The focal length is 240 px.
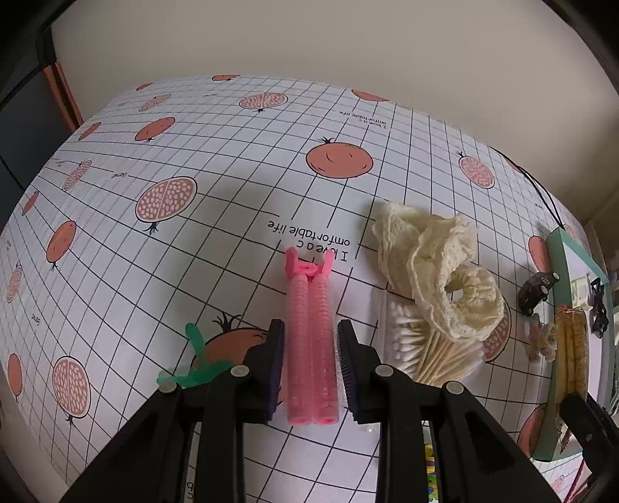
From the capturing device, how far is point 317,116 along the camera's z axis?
267mm

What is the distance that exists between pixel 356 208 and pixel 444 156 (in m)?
0.172

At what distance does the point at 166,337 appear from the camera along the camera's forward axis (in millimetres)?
143

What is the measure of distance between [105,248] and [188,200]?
10.3 centimetres

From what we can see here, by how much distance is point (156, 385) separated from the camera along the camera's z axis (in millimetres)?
127

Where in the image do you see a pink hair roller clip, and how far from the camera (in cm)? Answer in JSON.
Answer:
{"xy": [312, 341], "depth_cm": 10.9}

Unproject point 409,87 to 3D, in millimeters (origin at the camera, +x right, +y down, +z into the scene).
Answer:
(185, -328, 316)

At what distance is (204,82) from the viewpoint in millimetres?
337

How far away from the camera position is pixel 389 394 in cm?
6.6

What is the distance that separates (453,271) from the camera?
0.455ft

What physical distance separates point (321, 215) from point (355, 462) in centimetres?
18.9

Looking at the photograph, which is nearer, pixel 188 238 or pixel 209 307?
pixel 209 307

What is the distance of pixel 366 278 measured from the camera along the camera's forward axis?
171 mm

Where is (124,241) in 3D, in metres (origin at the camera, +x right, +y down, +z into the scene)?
(-0.174, -0.023, 0.175)

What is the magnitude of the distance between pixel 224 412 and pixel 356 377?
46mm

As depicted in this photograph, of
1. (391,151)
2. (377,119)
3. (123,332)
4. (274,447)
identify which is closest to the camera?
(274,447)

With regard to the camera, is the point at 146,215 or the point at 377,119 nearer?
the point at 146,215

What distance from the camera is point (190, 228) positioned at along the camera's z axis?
0.183m
